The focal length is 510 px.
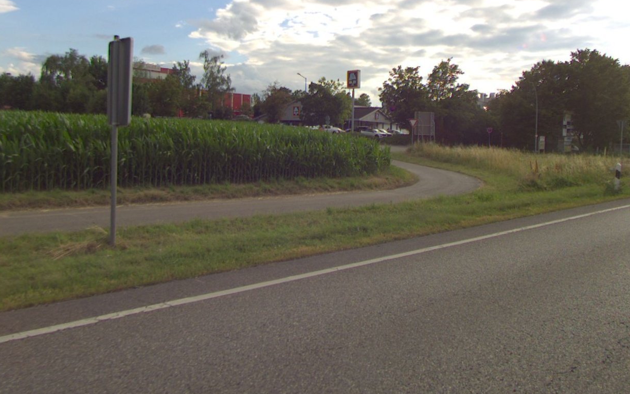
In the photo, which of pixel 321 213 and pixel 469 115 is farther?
pixel 469 115

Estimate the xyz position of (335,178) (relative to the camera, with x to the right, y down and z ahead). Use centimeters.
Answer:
(77, -71, 1974)

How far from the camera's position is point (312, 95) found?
70.6m

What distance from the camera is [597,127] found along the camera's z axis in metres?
63.1

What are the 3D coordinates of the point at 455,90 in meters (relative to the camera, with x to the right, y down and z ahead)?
(21.09, -15.42, 76.24)

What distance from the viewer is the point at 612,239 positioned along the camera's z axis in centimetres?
850

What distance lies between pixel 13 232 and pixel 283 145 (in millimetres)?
10160

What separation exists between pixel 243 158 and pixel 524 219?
9.17m

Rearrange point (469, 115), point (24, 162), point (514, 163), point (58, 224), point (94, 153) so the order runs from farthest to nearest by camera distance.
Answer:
point (469, 115), point (514, 163), point (94, 153), point (24, 162), point (58, 224)

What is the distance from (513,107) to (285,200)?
186 ft

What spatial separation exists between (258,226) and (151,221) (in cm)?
249

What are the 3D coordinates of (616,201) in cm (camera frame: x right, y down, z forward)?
(833, 9, 1452)

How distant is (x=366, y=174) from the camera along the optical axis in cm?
2156

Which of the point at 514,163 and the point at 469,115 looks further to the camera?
the point at 469,115

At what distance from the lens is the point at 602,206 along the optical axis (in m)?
13.2

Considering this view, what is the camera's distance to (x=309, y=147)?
61.7 ft

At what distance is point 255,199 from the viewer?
594 inches

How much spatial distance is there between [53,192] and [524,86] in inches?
2510

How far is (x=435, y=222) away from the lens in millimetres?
10038

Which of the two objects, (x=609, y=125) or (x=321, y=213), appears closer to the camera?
(x=321, y=213)

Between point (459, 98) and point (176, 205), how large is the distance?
6813 cm

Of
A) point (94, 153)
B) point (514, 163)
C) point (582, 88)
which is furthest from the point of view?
point (582, 88)

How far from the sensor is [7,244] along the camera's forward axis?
7999 millimetres
